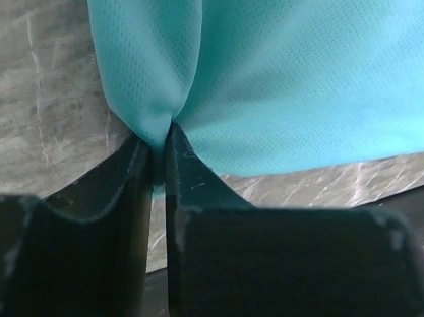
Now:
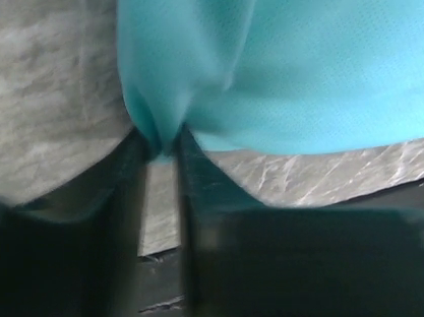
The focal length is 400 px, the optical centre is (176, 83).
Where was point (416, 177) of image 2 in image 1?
[375, 198]
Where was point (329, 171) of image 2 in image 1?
[288, 196]
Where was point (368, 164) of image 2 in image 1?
[325, 188]
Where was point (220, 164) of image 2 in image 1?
on the gripper
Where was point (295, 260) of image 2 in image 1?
on the gripper
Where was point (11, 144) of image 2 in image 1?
out of view
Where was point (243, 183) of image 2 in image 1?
on the gripper
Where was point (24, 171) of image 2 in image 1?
out of view
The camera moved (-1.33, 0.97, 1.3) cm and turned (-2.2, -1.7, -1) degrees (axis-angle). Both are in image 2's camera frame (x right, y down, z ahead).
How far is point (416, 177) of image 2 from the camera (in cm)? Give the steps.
Match in image 1: (375, 198)
Lens distortion: small
Corrected for the turn = (375, 198) rotated by (2.2, 1.7, 1) degrees = (386, 187)
Shift in x = 386 - 416 = -30 px
Pixels from centre = 386 - 176 = 210 px
Depth = (focal length * move right - pixels from centre * move ahead) / shift = (400 * (-1.33) - 210 * 1.3) / (-30) = (-532 - 273) / (-30) = -805 / (-30) = 26.8 cm
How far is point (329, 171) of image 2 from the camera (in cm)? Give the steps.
Match in image 1: (288, 196)
Lens distortion: small
Corrected for the turn = (288, 196) rotated by (2.2, 1.7, 1) degrees = (298, 183)
Shift in x = 298 - 329 = -31 px
Pixels from centre = 298 - 176 = 122 px
Depth = (focal length * move right - pixels from centre * move ahead) / shift = (400 * (-1.33) - 122 * 1.3) / (-31) = (-532 - 158.6) / (-31) = -690.6 / (-31) = 22.3 cm
